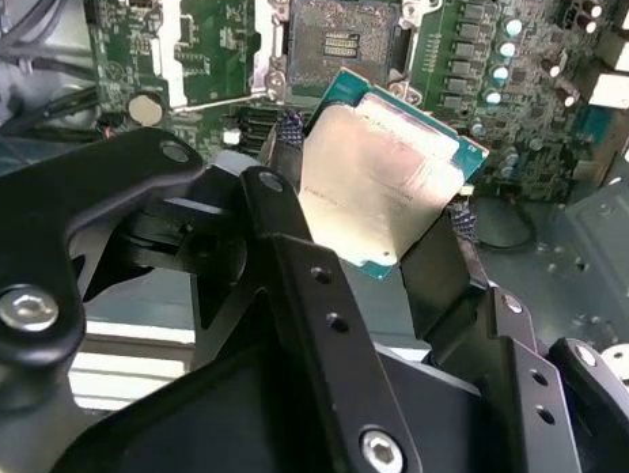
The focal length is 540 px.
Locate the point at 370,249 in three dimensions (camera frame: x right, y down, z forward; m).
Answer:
(0.016, 0.004, 0.158)

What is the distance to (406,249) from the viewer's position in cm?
15.7

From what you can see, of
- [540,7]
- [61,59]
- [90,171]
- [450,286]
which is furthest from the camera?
[61,59]

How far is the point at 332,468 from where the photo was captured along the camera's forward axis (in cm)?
5.9

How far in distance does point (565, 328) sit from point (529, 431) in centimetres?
20.8

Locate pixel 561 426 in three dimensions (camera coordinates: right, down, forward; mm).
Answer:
(39, 30, 83)

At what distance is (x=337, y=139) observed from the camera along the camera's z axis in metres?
0.14

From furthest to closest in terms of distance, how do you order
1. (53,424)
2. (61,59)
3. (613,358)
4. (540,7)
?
(61,59) → (540,7) → (613,358) → (53,424)

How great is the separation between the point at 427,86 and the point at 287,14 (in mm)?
90

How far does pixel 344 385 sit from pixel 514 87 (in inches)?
11.39

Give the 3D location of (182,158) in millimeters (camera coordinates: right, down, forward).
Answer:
(-25, -15, 103)

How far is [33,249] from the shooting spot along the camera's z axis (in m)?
0.07

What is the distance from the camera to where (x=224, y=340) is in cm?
9.5

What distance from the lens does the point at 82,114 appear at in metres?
0.35

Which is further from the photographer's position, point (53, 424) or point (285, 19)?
point (285, 19)

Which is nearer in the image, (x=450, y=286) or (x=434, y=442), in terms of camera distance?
(x=434, y=442)

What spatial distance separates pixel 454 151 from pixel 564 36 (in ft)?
0.67

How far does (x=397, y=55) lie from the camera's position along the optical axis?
0.990 feet

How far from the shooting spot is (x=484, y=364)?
0.10 meters

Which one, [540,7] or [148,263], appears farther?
[540,7]

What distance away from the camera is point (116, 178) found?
0.09m

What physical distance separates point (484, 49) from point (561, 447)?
266 mm

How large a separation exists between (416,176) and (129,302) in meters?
0.16
